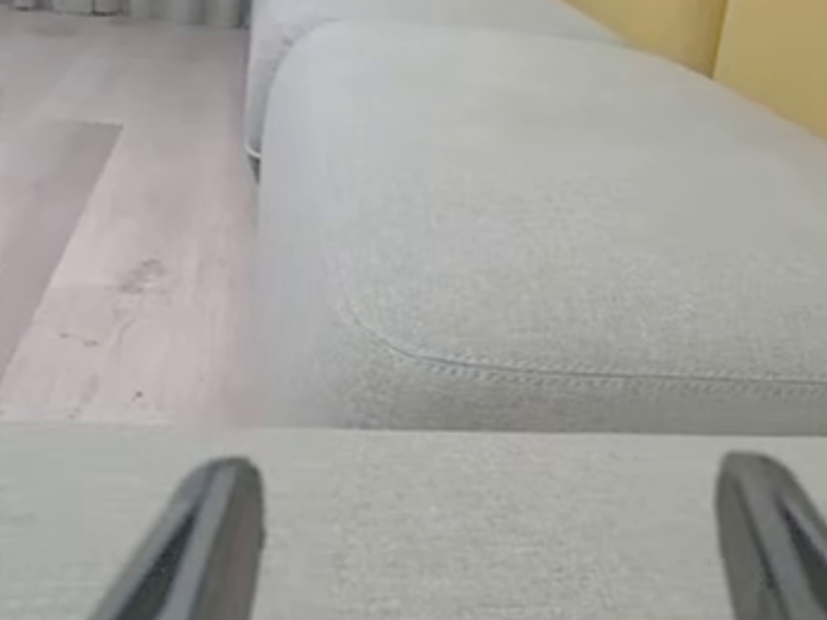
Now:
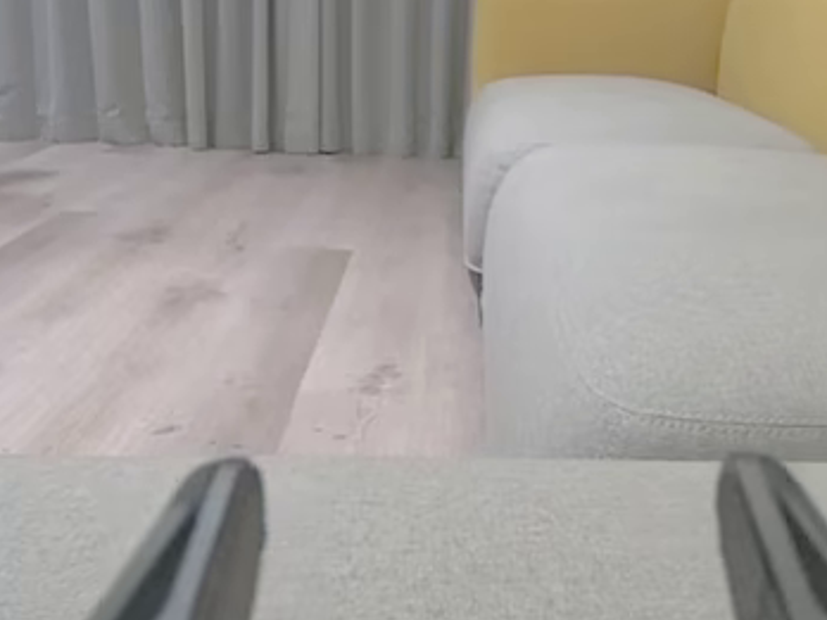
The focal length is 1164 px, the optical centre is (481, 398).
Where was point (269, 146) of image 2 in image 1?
[35, 1]
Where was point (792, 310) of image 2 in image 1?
[597, 230]
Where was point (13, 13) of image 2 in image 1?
out of view
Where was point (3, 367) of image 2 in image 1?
out of view
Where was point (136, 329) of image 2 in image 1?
out of view
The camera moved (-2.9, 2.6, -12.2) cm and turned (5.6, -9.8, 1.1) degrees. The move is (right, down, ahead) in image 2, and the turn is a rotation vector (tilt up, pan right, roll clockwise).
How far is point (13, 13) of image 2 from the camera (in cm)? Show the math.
In image 1: out of view, so can't triangulate
Estimated depth ~ 356.9 cm
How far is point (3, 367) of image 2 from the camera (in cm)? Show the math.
In image 1: out of view, so can't triangulate
Estimated depth ~ 167.6 cm
